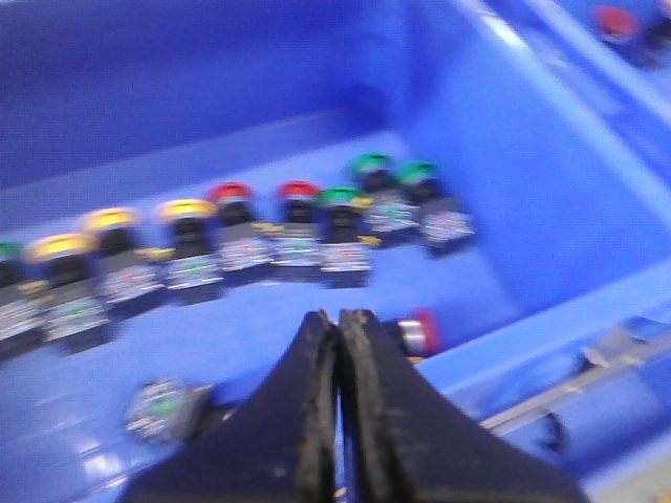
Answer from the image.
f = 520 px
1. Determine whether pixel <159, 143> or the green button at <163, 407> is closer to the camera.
green button at <163, 407>
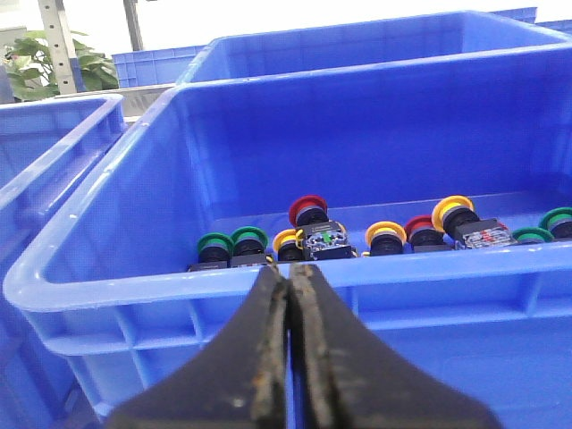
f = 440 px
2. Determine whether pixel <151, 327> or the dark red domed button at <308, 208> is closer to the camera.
pixel <151, 327>
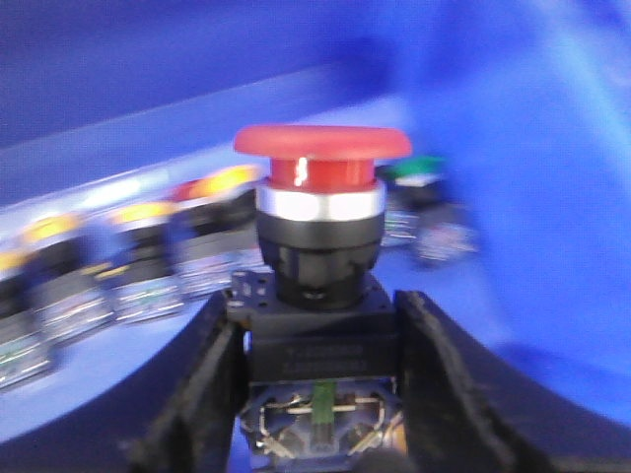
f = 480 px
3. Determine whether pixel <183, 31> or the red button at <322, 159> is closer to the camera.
red button at <322, 159>
